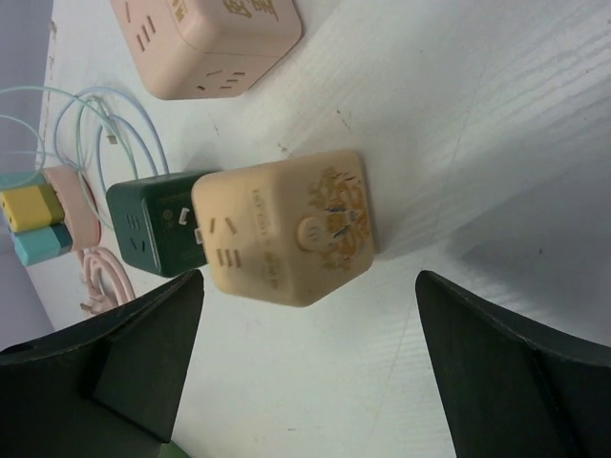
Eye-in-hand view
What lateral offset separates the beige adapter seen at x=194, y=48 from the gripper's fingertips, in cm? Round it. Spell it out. Left: four centimetres
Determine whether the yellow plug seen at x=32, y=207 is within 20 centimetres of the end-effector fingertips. No
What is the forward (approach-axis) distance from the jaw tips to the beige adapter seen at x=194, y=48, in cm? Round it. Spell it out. Six centimetres
